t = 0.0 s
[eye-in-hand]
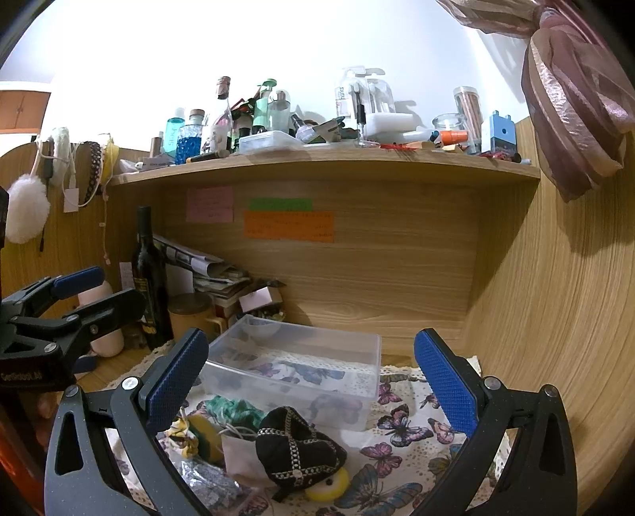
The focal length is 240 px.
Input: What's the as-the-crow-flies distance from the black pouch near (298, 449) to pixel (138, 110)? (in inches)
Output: 39.4 inches
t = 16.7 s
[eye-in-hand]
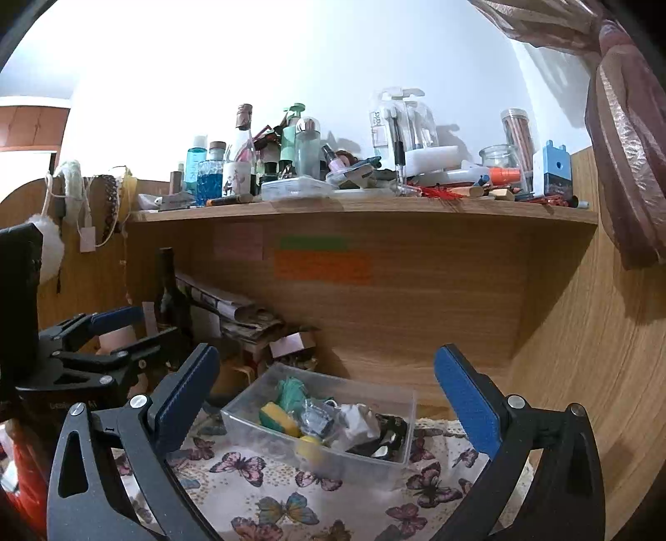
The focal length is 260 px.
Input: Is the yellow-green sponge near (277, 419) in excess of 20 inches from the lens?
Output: no
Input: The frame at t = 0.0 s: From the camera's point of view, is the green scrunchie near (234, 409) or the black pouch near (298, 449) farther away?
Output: the green scrunchie
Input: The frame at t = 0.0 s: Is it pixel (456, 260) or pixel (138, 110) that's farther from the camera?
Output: pixel (138, 110)
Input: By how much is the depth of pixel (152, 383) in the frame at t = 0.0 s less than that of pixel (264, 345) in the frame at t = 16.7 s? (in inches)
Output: 16.8 inches
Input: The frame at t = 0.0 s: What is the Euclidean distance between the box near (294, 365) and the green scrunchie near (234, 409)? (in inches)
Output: 7.6 inches
